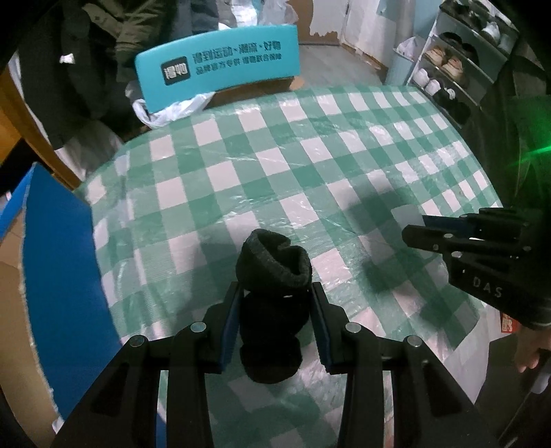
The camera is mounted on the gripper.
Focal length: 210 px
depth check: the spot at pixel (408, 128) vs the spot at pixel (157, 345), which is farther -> My answer is the spot at pixel (408, 128).
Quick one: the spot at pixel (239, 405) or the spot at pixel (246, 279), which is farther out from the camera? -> The spot at pixel (239, 405) is deeper.
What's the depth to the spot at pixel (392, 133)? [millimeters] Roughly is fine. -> Looks like 268 millimeters.
